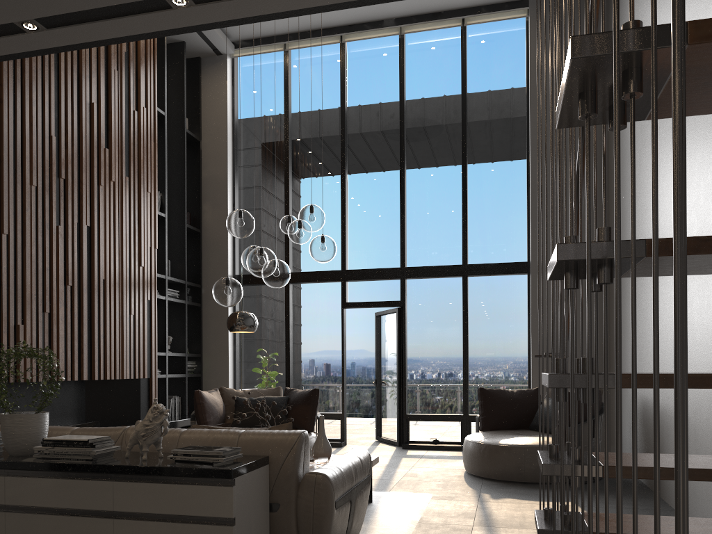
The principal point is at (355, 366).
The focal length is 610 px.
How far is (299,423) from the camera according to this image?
694cm

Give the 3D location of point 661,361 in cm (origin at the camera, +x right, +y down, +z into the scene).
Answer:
(257, -4, 513)

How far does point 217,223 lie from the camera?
9.00 m

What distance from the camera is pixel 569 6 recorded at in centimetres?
112

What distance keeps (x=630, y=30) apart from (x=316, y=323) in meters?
8.20

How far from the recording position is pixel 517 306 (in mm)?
8224

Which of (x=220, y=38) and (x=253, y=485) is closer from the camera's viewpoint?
(x=253, y=485)

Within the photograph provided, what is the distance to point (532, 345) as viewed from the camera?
7.91 meters

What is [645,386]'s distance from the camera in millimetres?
1208

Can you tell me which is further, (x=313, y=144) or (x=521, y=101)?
(x=313, y=144)

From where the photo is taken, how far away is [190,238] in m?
9.06

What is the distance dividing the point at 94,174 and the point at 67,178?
41cm

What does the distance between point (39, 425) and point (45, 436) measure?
0.08 m

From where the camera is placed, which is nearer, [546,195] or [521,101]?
[546,195]

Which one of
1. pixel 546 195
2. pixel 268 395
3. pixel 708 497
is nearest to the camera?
pixel 546 195

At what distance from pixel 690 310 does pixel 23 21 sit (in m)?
4.31

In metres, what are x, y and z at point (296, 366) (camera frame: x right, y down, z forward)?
(-0.88, 0.01, 8.98)

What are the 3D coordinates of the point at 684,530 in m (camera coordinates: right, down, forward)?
(0.23, 0.11, 0.42)

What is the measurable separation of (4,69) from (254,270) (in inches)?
118

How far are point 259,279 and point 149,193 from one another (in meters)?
2.09

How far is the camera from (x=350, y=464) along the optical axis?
332 cm

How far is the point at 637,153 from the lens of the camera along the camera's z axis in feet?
19.7

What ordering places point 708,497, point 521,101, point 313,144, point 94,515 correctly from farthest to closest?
point 313,144 > point 521,101 > point 708,497 > point 94,515
